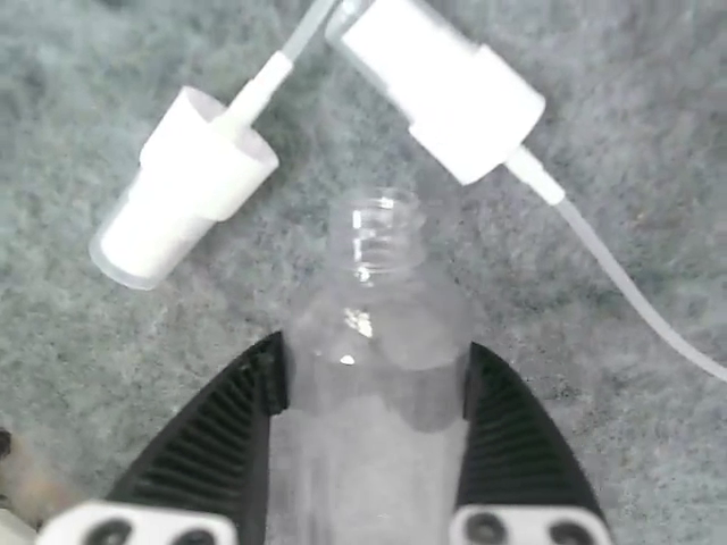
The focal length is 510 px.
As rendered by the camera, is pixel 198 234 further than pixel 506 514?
Yes

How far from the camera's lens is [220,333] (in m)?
0.140

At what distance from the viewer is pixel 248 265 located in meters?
0.132

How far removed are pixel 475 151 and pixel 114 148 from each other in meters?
0.083

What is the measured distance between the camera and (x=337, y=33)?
0.105 metres

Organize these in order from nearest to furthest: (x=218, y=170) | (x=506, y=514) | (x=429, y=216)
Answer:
(x=506, y=514) < (x=218, y=170) < (x=429, y=216)

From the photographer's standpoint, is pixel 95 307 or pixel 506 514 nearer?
pixel 506 514

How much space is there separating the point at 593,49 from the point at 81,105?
116 millimetres

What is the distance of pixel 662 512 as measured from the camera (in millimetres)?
168

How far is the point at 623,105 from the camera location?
0.119m

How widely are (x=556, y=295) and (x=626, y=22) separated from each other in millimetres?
67

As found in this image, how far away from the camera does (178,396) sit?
0.482 feet

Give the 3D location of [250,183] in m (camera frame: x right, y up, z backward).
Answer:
(-0.026, 0.019, -0.109)

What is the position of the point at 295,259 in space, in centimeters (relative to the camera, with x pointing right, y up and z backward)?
(-2.0, 0.4, -13.2)

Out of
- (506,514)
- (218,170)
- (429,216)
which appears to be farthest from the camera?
(429,216)

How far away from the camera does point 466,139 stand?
104 millimetres

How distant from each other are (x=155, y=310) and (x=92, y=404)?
0.037m

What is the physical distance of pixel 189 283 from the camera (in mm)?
134

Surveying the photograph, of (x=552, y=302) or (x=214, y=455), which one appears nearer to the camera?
(x=214, y=455)

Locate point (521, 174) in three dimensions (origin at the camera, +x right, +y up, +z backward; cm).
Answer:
(3.2, 2.2, -11.3)

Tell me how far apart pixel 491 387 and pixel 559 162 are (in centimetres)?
5.6

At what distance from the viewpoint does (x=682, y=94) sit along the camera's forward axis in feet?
0.389

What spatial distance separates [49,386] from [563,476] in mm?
137
